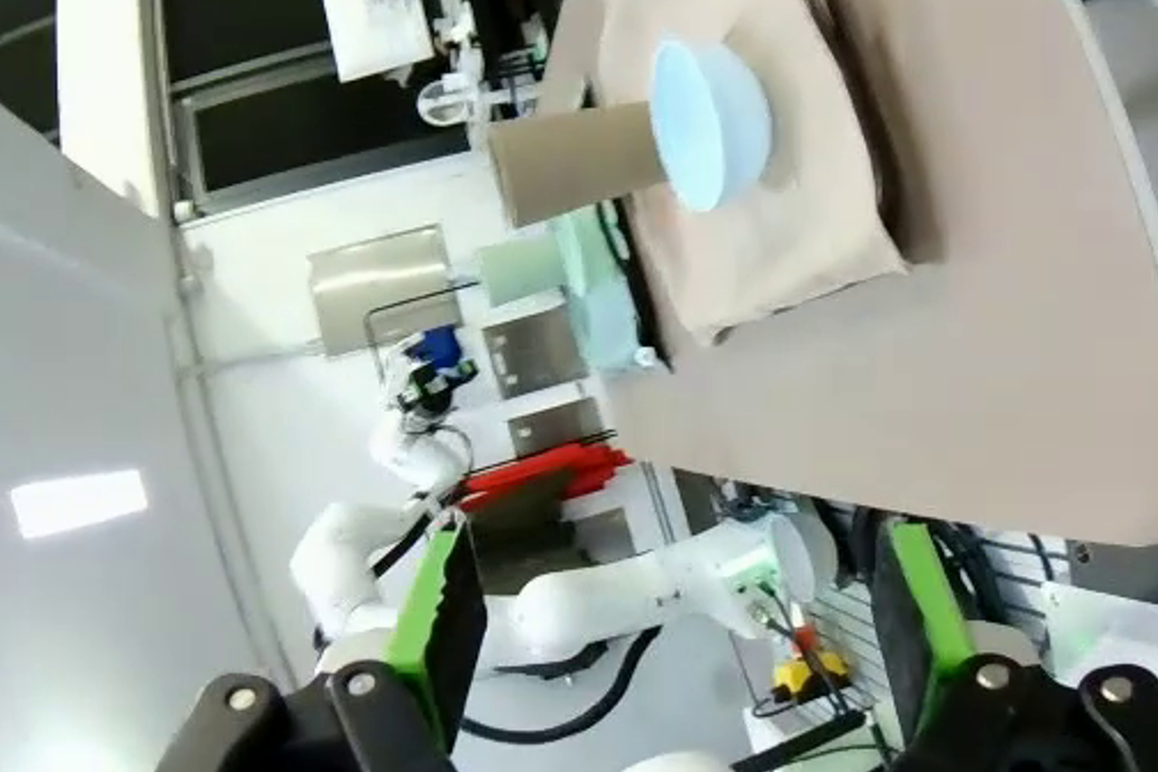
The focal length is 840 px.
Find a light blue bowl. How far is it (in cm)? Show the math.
Position in the image: (708, 104)
Edge pixels: (709, 44), (709, 207)
Apparent size = 207 - 44 = 163 px
Physical size ≈ 10.3 cm
Distance = focal length × physical size / apparent size = 840 × 10.3 / 163 = 53.1 cm
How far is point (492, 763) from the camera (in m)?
4.221
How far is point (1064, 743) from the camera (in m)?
0.086
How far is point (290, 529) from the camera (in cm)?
424.6
